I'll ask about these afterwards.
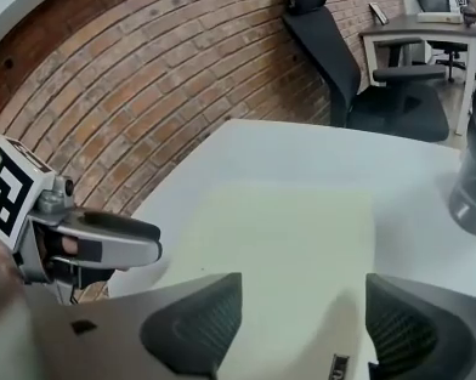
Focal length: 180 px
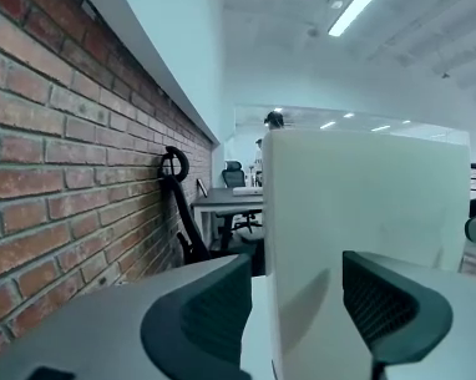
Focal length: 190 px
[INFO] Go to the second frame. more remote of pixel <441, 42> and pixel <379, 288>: pixel <441, 42>
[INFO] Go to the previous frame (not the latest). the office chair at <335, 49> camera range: 0.65 meters
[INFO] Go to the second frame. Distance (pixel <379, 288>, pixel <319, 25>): 3.14 meters
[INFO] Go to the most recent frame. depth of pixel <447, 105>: 2.36 meters
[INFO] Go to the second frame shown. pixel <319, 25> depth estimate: 1.88 meters
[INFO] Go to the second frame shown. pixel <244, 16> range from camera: 1.98 meters
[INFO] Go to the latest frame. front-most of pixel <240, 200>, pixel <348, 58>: pixel <240, 200>
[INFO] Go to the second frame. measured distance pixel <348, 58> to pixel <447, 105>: 2.99 meters
